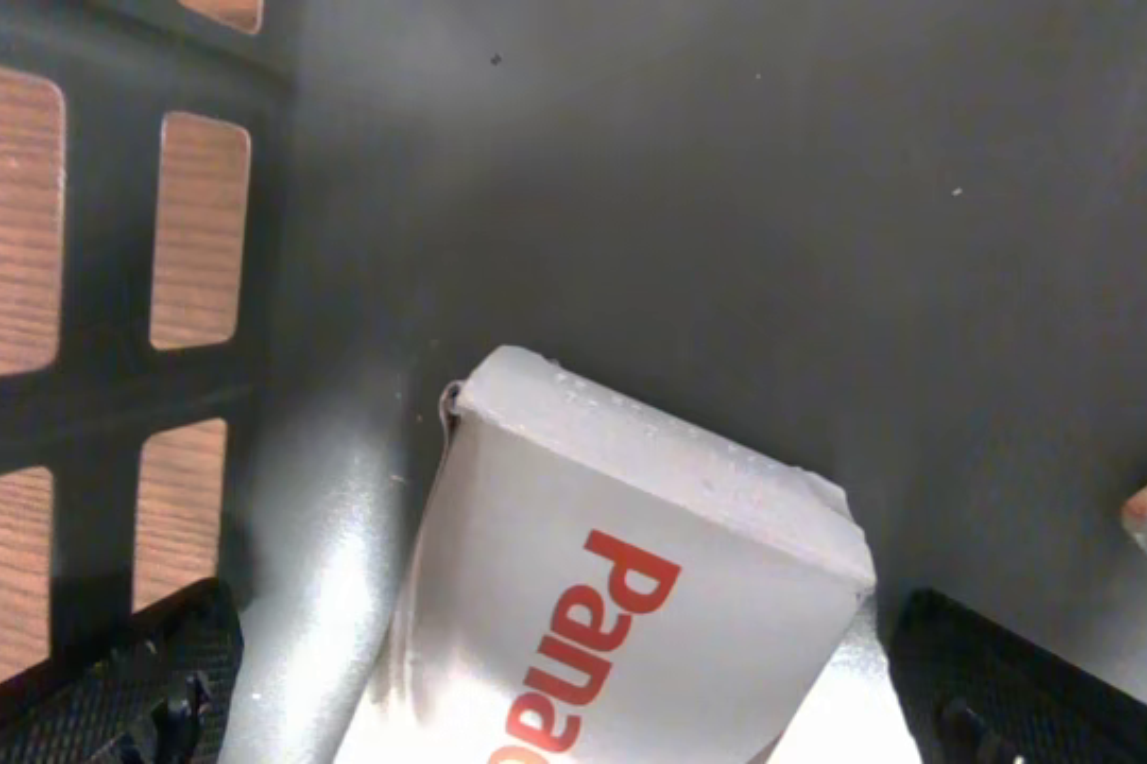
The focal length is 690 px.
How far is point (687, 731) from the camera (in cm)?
7.9
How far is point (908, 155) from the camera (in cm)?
8.4
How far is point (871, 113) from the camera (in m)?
0.08
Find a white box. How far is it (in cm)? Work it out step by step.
Location: (593, 495)
Opposite edges: (416, 551), (817, 673)
Span in pixels = √((817 − 416)² + (673 − 551)²) = 419 px
Real span ≈ 4.8 cm
Depth = focal length × real span / span in pixels = 690 × 4.8 / 419 = 7.9 cm
